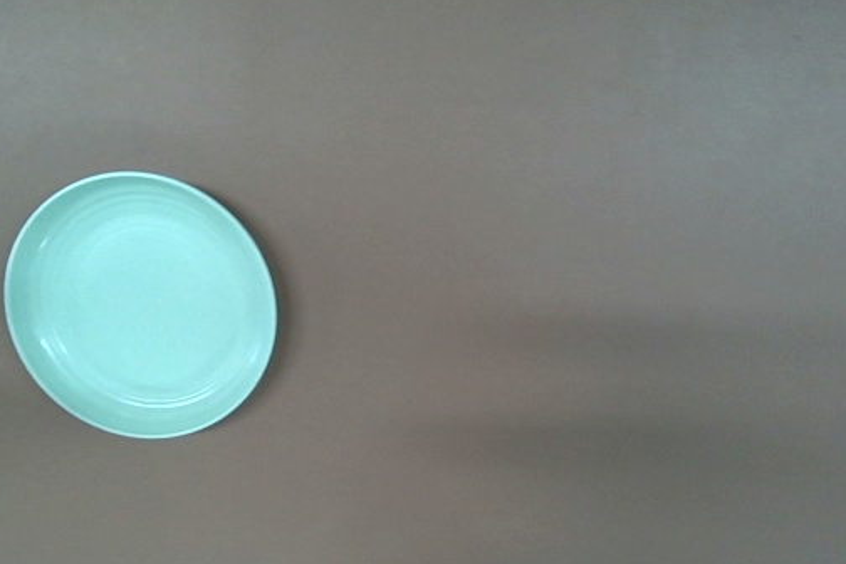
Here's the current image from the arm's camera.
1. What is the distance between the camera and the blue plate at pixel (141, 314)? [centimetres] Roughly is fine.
49 cm
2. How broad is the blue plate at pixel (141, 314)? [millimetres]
198 mm
